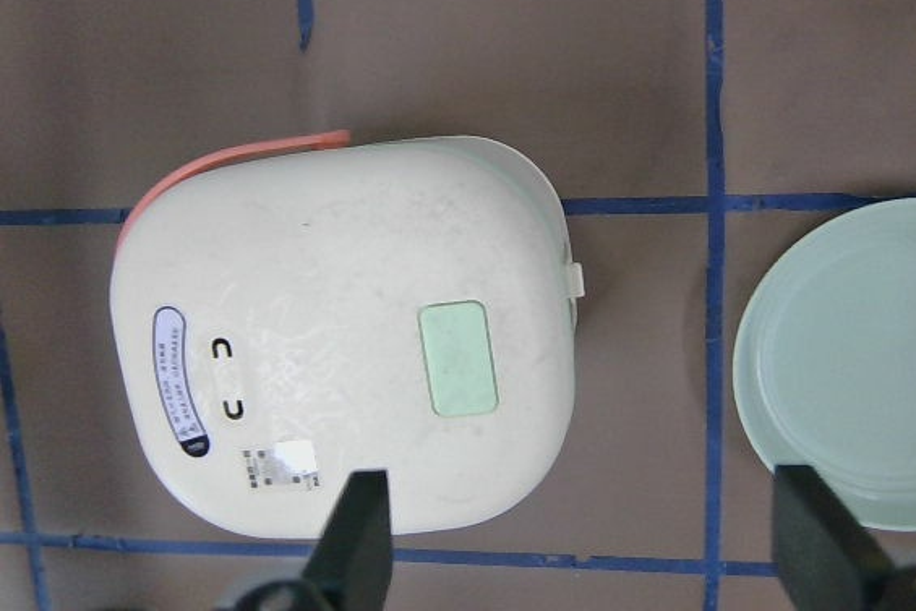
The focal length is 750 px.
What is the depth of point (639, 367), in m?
0.472
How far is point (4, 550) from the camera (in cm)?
54.8
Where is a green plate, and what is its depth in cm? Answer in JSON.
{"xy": [884, 371], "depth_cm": 45.0}
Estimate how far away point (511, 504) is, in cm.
31.2
